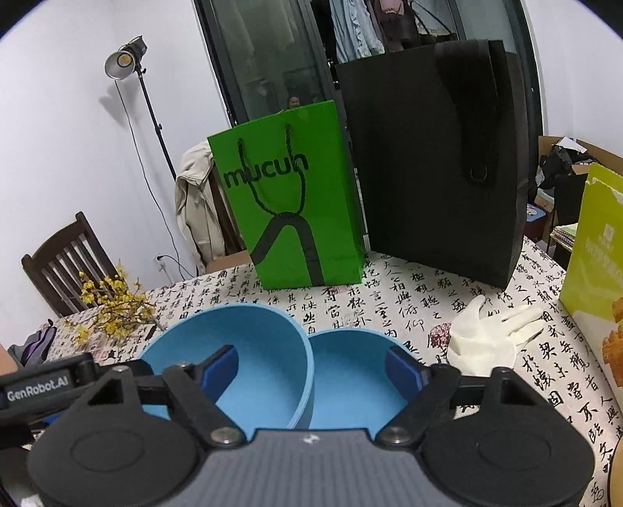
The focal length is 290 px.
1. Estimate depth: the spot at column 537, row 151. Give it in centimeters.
161.5
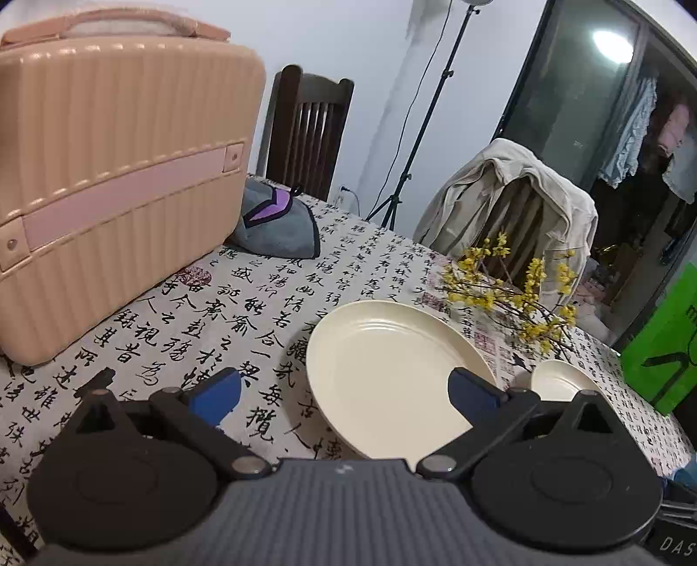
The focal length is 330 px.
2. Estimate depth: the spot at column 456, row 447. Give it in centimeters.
6.6
